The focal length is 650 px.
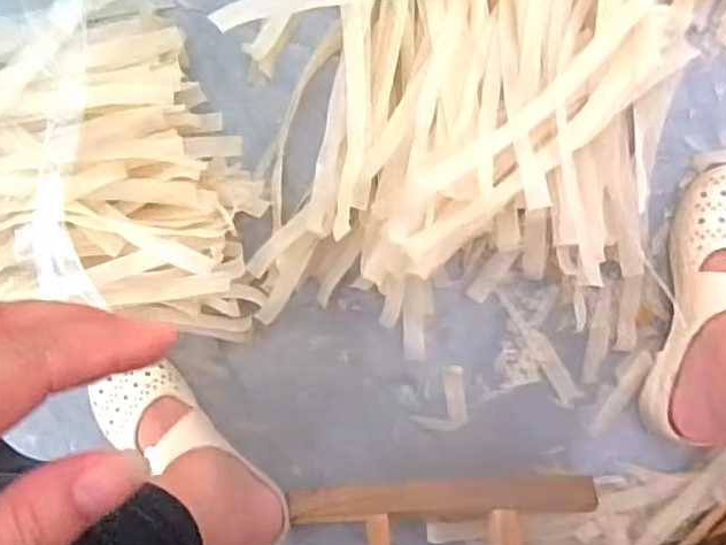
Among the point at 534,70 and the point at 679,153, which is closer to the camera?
the point at 534,70

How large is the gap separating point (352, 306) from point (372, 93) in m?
0.19

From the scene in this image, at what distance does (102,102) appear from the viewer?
529 mm

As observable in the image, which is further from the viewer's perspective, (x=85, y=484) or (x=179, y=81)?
(x=179, y=81)

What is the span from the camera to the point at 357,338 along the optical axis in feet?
2.03

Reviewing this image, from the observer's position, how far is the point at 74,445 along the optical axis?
23.55 inches

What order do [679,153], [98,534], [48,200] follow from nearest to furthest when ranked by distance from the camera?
1. [98,534]
2. [48,200]
3. [679,153]

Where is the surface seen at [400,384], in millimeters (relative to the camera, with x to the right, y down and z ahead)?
(32, 106, 617)

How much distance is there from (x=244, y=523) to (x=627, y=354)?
14.78 inches

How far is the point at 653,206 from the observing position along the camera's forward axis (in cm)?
64.7

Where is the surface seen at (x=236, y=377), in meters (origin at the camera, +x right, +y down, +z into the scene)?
(-0.123, 0.101, 0.603)

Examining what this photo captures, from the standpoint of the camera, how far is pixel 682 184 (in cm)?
64.1

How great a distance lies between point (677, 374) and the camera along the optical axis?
0.60 m

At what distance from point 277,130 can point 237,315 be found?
18.4cm

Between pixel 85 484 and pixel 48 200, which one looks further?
pixel 48 200

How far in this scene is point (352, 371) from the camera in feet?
2.03

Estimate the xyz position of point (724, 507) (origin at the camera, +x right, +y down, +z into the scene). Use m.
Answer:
(0.312, 0.208, 0.617)

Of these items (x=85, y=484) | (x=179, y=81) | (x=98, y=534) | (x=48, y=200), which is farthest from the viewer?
(x=179, y=81)

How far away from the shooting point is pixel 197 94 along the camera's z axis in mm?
585

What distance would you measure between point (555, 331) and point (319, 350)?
0.22 meters

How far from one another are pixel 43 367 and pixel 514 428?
53.6 cm

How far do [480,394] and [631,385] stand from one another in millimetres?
132

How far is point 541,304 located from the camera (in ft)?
2.06
